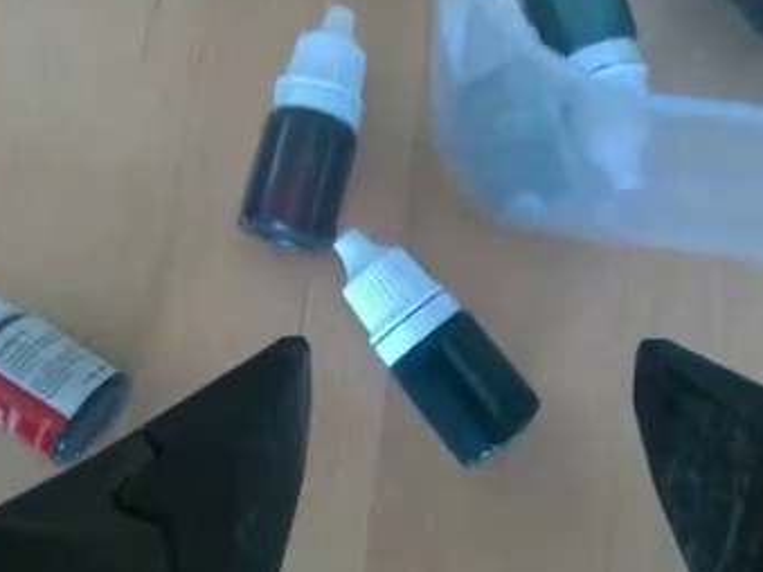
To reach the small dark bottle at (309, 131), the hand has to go left.
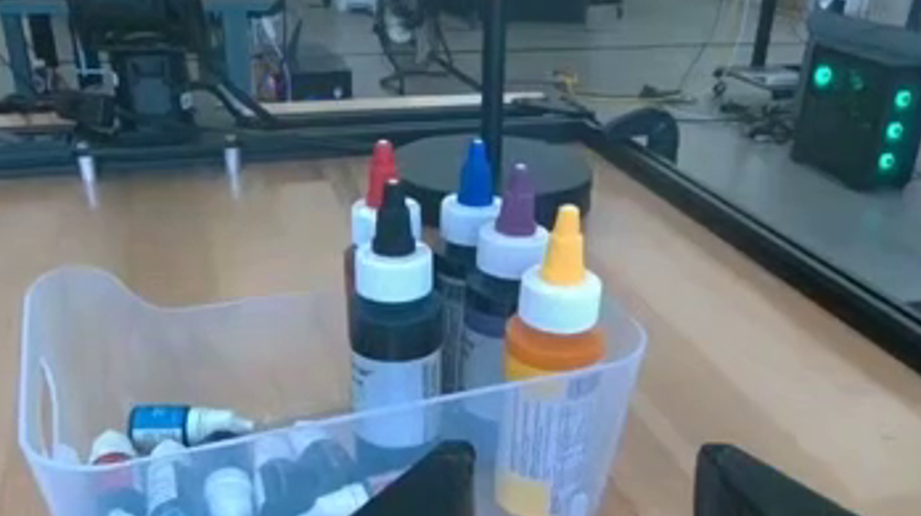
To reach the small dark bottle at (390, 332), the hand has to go left.
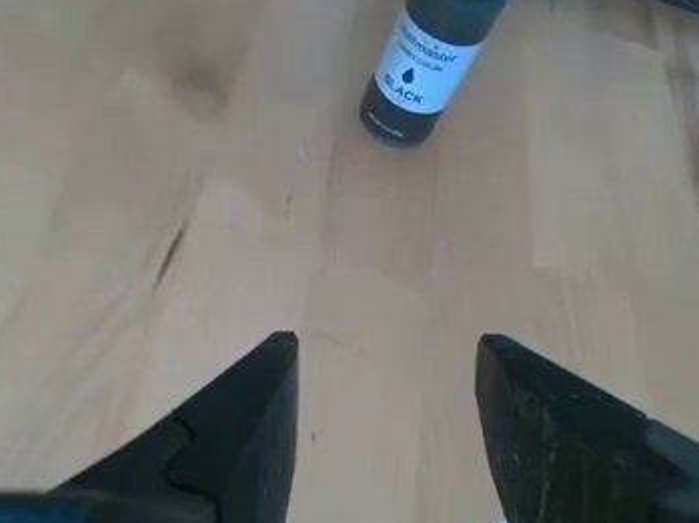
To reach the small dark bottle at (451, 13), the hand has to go right.
